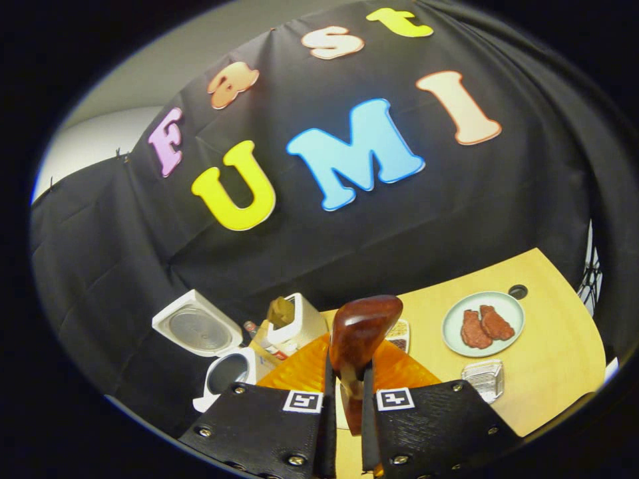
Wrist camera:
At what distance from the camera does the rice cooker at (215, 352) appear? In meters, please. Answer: 0.531m
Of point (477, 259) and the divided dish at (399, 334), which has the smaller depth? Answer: the divided dish at (399, 334)
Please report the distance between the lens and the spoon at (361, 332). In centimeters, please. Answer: 7.5cm
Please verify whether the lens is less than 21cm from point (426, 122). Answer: no
